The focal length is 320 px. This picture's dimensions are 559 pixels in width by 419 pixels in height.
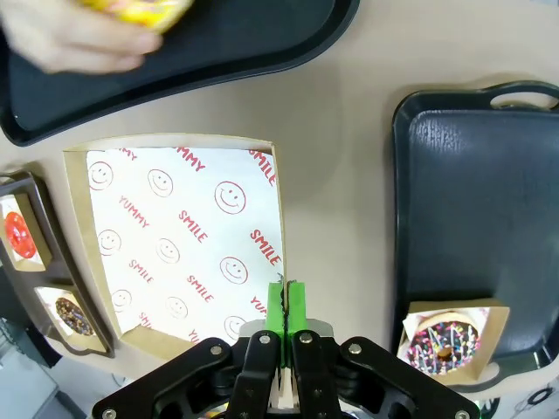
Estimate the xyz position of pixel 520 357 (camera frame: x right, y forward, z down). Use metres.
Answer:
(0.361, 0.353, 0.215)

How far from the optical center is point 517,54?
20.5 cm

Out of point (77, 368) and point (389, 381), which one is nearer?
point (389, 381)

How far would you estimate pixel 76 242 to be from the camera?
0.428m

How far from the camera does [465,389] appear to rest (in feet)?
1.168

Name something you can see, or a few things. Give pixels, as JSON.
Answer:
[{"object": "open cardboard box", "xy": [175, 245]}]

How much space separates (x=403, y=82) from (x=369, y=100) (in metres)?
0.035

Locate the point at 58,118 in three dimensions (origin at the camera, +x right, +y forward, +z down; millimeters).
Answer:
(-304, 337, -133)

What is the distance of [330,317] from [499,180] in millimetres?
251

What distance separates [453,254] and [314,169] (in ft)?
0.586

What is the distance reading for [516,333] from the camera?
33.9cm

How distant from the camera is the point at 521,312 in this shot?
0.323m

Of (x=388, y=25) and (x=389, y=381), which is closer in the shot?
(x=389, y=381)

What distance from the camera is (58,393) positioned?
3069mm

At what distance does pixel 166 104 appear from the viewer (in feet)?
1.000

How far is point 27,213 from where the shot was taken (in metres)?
0.396

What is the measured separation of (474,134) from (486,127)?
1.5cm
